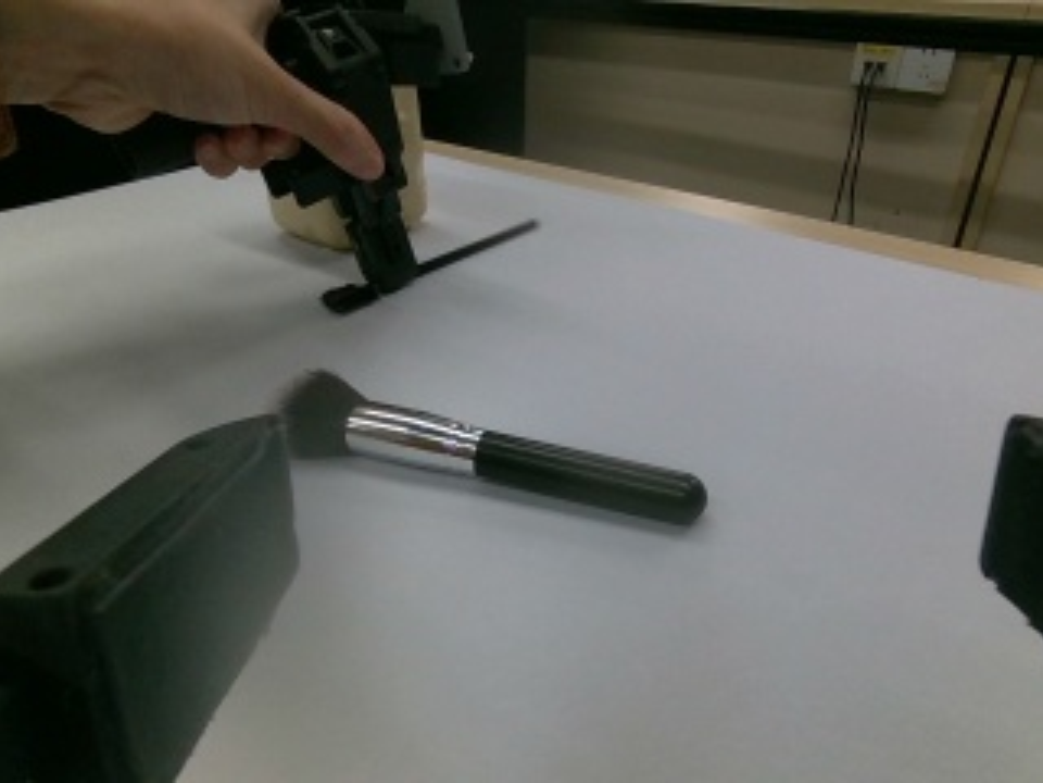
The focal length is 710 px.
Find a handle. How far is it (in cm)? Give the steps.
Position in the image: (581, 477)
Edge pixels: (478, 455), (704, 503)
Size in the image = √((704 - 478)² + (503 - 455)²) = 231 px
True size ≈ 7.9 cm
Distance = focal length × true size / size in the image = 710 × 7.9 / 231 = 24.3 cm
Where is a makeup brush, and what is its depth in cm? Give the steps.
Position in the image: (340, 425)
Edge pixels: (281, 405), (692, 521)
Size in the image = √((692 - 281)² + (521 - 405)²) = 427 px
True size ≈ 15.3 cm
Distance = focal length × true size / size in the image = 710 × 15.3 / 427 = 25.4 cm
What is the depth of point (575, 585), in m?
0.216
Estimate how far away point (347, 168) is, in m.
0.318
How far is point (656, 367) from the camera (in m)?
0.323
